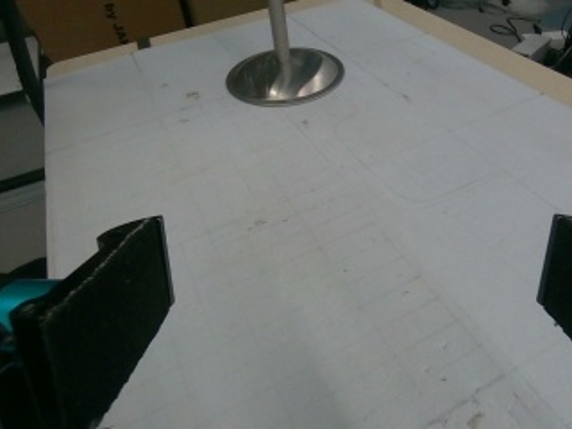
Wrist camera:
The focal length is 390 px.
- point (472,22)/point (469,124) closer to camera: point (469,124)
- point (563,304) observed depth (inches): 3.0
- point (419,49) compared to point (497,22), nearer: point (419,49)
